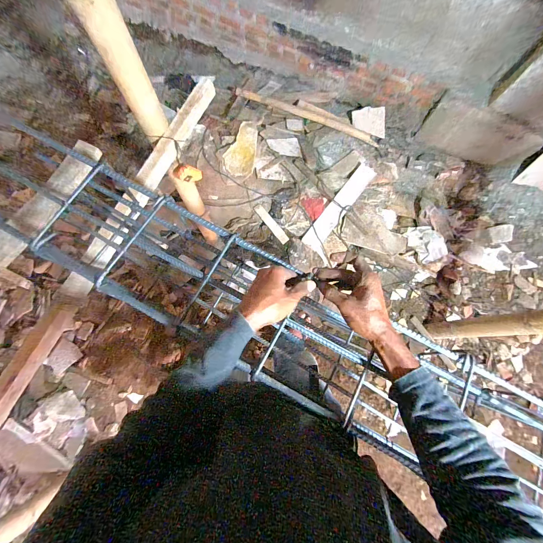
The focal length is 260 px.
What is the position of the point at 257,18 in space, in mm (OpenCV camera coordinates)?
(-88, -1533, 1590)

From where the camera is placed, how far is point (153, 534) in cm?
30.2

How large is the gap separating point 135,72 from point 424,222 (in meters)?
1.496

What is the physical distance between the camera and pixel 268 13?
5.097ft

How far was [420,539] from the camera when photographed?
11.79 inches

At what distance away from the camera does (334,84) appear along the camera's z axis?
66.46 inches

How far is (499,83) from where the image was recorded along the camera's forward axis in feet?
4.461

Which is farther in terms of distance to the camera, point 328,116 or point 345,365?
point 328,116

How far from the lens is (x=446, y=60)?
4.676 feet

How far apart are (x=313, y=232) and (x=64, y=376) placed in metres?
1.446

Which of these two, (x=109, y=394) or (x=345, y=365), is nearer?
(x=345, y=365)

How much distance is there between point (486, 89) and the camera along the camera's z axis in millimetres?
1410

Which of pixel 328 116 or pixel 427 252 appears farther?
pixel 328 116

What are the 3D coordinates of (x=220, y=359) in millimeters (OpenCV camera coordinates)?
(-69, 118, 351)

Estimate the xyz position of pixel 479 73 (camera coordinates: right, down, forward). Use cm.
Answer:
(107.9, -103.0, 138.9)

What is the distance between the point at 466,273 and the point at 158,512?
169.7cm

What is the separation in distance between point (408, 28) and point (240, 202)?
1.276m

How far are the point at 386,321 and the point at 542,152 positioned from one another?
1.799 m

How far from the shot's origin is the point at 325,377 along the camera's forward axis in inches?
23.02

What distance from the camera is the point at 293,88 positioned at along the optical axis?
1.774m

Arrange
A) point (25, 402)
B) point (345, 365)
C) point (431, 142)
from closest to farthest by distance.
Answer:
point (345, 365) < point (25, 402) < point (431, 142)

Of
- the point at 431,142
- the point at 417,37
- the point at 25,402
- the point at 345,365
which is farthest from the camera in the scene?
the point at 431,142

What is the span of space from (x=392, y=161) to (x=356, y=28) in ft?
2.432
